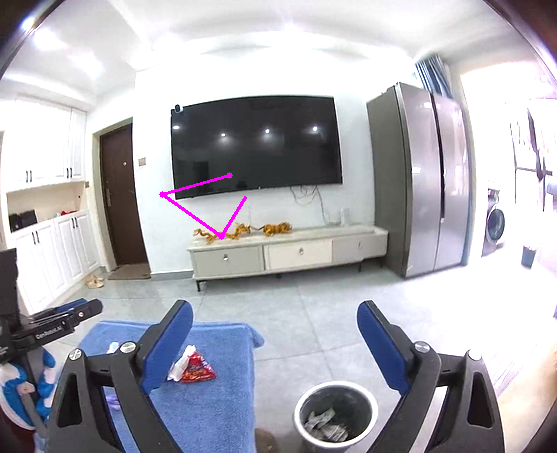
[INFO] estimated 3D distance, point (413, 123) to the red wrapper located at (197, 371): 6.7 feet.
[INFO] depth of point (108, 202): 7.6 feet.
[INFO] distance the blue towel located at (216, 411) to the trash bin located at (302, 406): 1.0 feet.
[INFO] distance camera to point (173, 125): 5.2 feet.
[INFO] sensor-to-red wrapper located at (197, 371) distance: 1.4 feet.
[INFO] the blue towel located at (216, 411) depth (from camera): 1.1 feet.
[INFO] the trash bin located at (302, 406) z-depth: 1.7 feet.
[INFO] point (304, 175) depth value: 6.1 feet.
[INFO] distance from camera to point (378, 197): 6.5 feet.
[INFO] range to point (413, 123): 4.2 feet.
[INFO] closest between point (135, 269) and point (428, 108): Point (428, 108).
